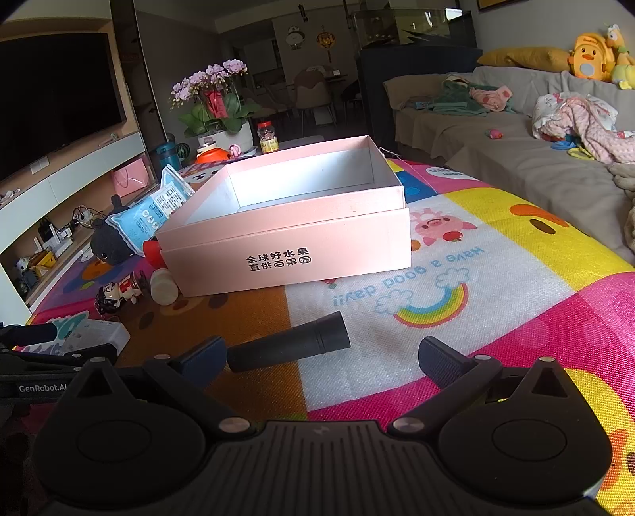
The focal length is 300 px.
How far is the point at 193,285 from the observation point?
240mm

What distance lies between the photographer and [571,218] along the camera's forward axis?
41.1 cm

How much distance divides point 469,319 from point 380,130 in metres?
2.167

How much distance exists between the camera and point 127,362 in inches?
7.62

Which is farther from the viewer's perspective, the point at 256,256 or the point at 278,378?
the point at 256,256

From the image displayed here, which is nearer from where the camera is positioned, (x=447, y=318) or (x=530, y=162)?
(x=447, y=318)

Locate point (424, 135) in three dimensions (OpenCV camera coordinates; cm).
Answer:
(49.7, -63.7, 126.3)

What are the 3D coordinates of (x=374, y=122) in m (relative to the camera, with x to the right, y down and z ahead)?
(0.394, -1.085, 1.998)

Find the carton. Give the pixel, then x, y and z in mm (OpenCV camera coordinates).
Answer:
(290, 254), at (-23, -10, 219)

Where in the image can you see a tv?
(56, 95)

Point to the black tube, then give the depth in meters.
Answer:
[290,345], 0.149 meters

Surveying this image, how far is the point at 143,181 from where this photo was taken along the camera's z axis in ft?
7.025

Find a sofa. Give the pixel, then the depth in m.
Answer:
(516, 159), 0.650 m

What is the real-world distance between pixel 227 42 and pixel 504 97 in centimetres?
528.2

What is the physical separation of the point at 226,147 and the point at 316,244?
3.732 ft

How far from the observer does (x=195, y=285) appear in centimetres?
24.0

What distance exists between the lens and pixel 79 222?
1.654 meters

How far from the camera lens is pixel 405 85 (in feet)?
5.404

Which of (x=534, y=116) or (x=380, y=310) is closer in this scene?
(x=380, y=310)

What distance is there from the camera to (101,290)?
24.0cm

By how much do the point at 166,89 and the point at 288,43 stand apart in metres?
2.811
